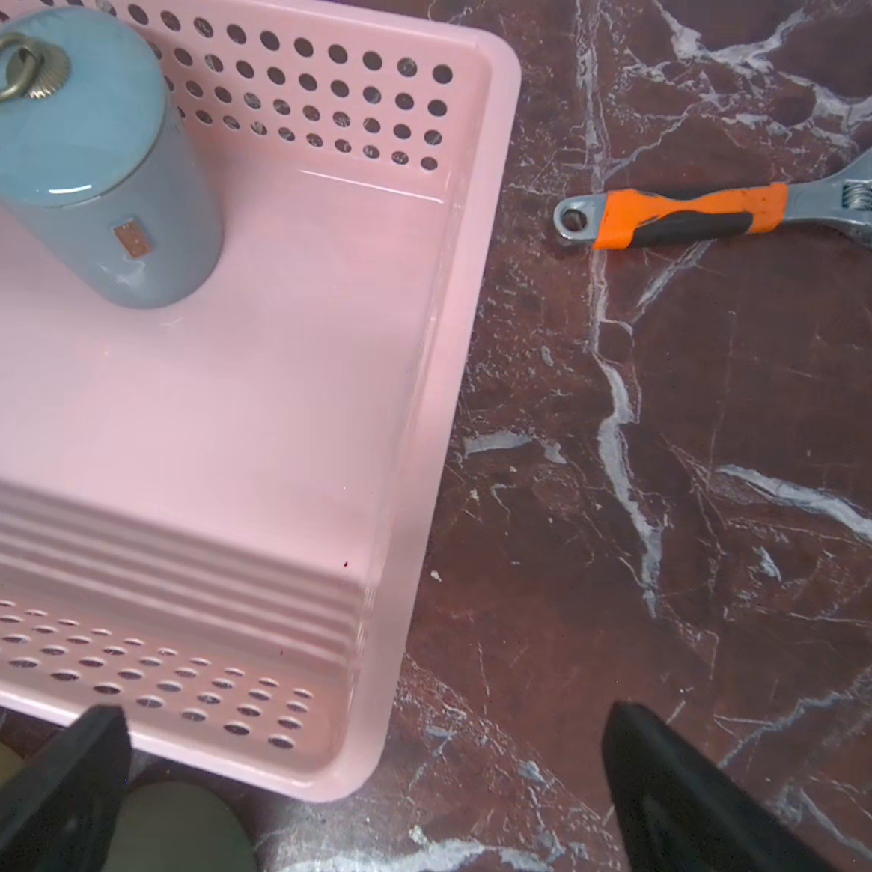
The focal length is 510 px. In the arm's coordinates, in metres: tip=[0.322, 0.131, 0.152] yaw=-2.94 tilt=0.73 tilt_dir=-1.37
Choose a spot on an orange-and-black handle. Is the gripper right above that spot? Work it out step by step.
Orange-and-black handle: pixel (617, 219)
Spot straight below the gripper: (365, 677)
Offset right in the picture: about 0.125 m
Offset up in the picture: about 0.193 m
Picture right, in the arm's axes = (cos(yaw), sin(yaw)) = (cos(-2.94), sin(-2.94)) = (-0.980, -0.200)
Picture up, in the arm's axes = (-sin(yaw), cos(yaw)) = (0.200, -0.980)
Move = offset right * picture right + offset up * picture up = 0.125 * (-0.980, -0.200) + 0.193 * (0.200, -0.980) = (-0.084, -0.214) m
New position = tip + move = (0.322, 0.131) + (-0.084, -0.214) = (0.238, -0.083) m
Length of the move = sqrt((-0.084)^2 + (-0.214)^2) = 0.230 m
Lined up (within 0.02 m)? 0.230 >= 0.02, so no
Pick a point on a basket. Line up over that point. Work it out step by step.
Basket: pixel (43, 497)
Spot straight below the gripper: (365, 677)
Offset right in the picture: about -0.157 m
Offset up in the picture: about 0.062 m
Picture right, in the arm's axes = (cos(yaw), sin(yaw)) = (cos(-2.94), sin(-2.94)) = (-0.980, -0.200)
Picture up, in the arm's axes = (-sin(yaw), cos(yaw)) = (0.200, -0.980)
Move = offset right * picture right + offset up * picture up = -0.157 * (-0.980, -0.200) + 0.062 * (0.200, -0.980) = (0.166, -0.029) m
New position = tip + move = (0.322, 0.131) + (0.166, -0.029) = (0.488, 0.102) m
Length of the move = sqrt(0.166^2 + (-0.029)^2) = 0.169 m
Lined up to begin with (within 0.02 m)? 0.169 >= 0.02, so no
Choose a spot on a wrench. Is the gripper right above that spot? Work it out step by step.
Wrench: pixel (857, 200)
Spot straight below the gripper: (365, 677)
Offset right in the picture: about 0.250 m
Offset up in the picture: about 0.205 m
Picture right, in the arm's axes = (cos(yaw), sin(yaw)) = (cos(-2.94), sin(-2.94)) = (-0.980, -0.200)
Picture up, in the arm's axes = (-sin(yaw), cos(yaw)) = (0.200, -0.980)
Move = offset right * picture right + offset up * picture up = 0.250 * (-0.980, -0.200) + 0.205 * (0.200, -0.980) = (-0.204, -0.251) m
New position = tip + move = (0.322, 0.131) + (-0.204, -0.251) = (0.118, -0.120) m
Length of the move = sqrt((-0.204)^2 + (-0.251)^2) = 0.323 m
Lined up (within 0.02 m)? 0.323 >= 0.02, so no
